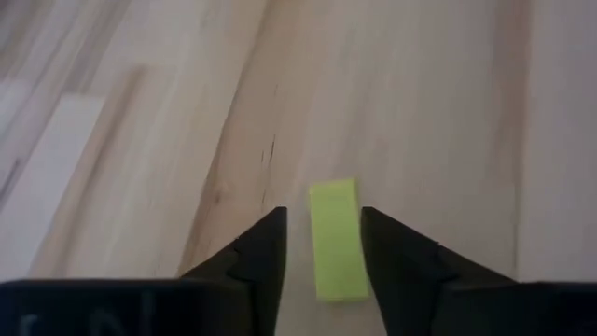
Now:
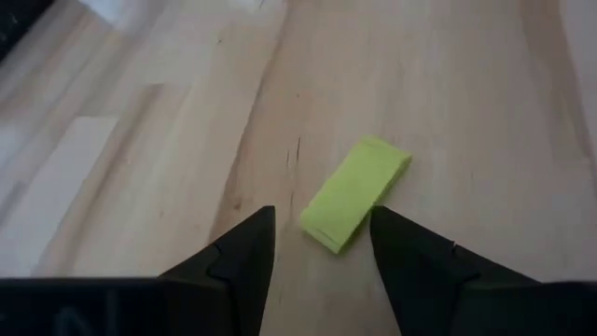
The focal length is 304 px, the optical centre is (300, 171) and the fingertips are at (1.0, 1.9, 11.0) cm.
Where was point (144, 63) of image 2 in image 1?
[128, 38]
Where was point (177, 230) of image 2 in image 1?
[164, 220]
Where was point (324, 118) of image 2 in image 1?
[296, 119]
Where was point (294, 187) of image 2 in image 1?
[266, 186]
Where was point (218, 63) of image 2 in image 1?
[202, 48]
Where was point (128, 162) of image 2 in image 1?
[117, 149]
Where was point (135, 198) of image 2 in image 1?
[125, 187]
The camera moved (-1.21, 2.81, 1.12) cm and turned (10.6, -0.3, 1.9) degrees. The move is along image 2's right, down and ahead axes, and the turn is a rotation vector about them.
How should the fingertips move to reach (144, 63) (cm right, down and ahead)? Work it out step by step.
In image 1: (128, 38)
Lens distortion: small
With the camera's turn undone = (128, 38) rotated by (-10.6, 0.3, -1.9) degrees = (137, 106)
Shift in y = 106 - 63 = 43 px
Pixels from centre = 106 - 171 = -65 px
Depth = (focal length * move down - pixels from centre * move ahead) / shift = (304 * 2.81 - (-65) * 1.12) / 43 = (854.24 - (-72.8)) / 43 = 927.04 / 43 = 21.6 cm
Right of the camera ≈ -11.3 cm
Down from the camera ≈ -7.7 cm
Offset = (right, down, depth) - fingertips = (-11.3, -7.7, 21.6) - (1.0, 1.9, 11.0) = (-12.3, -9.6, 10.6) cm
Between the fingers? no
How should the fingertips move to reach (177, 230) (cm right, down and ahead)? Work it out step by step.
In image 1: (164, 220)
Lens distortion: small
With the camera's turn undone = (164, 220) rotated by (-10.6, 0.3, -1.9) degrees = (162, 285)
Shift in y = 285 - 230 = 55 px
Pixels from centre = 285 - 171 = 114 px
Depth = (focal length * move down - pixels from centre * move ahead) / shift = (304 * 2.81 - 114 * 1.12) / 55 = (854.24 - 127.68) / 55 = 726.56 / 55 = 13.2 cm
Right of the camera = (x - centre x) * depth / focal length = (177 - 300) * 13.2 / 304 = -5.3 cm
Down from the camera = (y - centre y) * depth / focal length = (230 - 171) * 13.2 / 304 = 2.6 cm
Offset = (right, down, depth) - fingertips = (-5.3, 2.6, 13.2) - (1.0, 1.9, 11.0) = (-6.3, 0.7, 2.2) cm
Between the fingers? no
